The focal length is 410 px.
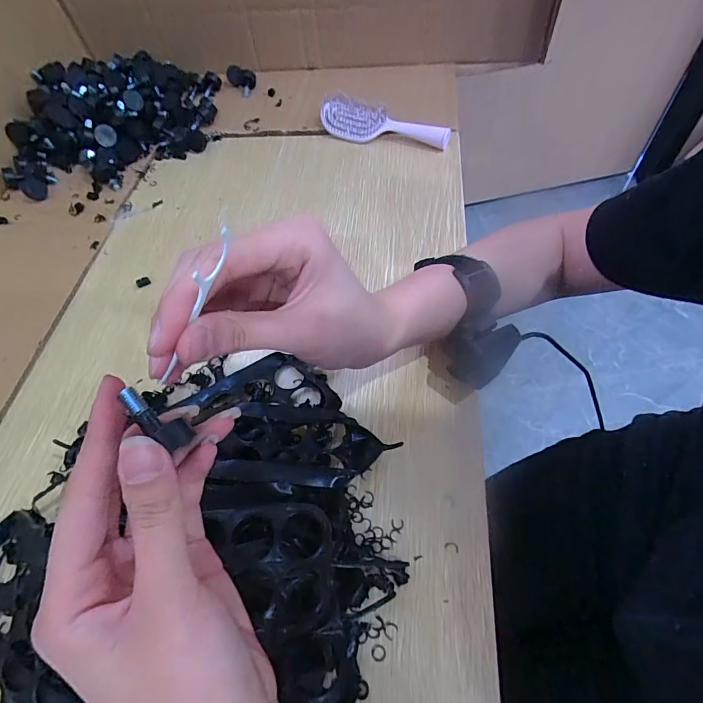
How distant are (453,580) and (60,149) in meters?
0.68

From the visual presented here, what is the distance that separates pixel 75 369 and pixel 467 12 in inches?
24.07

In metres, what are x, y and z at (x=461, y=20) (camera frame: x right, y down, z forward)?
(0.142, -0.426, 0.529)

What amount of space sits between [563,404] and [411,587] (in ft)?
3.29

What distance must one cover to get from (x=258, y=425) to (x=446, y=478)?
5.49 inches

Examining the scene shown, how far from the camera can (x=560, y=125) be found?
1270mm

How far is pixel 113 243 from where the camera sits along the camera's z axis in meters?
0.46

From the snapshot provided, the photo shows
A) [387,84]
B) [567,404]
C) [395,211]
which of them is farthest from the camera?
[567,404]

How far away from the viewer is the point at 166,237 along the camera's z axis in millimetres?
461

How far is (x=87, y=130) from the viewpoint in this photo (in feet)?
1.74

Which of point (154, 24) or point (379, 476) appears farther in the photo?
point (154, 24)

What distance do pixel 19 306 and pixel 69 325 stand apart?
7.3 centimetres

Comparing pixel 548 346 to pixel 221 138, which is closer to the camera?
pixel 221 138

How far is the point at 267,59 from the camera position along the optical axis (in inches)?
26.09

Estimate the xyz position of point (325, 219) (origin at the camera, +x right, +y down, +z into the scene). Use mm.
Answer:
(-29, -146, 456)

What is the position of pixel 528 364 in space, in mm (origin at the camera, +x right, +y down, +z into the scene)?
(509, 37, 1183)

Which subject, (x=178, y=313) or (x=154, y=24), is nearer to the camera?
(x=178, y=313)

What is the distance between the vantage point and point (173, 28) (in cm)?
70.4

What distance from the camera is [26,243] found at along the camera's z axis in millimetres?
477

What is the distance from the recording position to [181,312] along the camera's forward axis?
0.527 ft

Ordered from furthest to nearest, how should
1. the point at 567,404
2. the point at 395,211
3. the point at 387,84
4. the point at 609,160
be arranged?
1. the point at 609,160
2. the point at 567,404
3. the point at 387,84
4. the point at 395,211

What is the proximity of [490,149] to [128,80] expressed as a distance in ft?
3.27

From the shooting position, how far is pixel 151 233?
0.47 meters
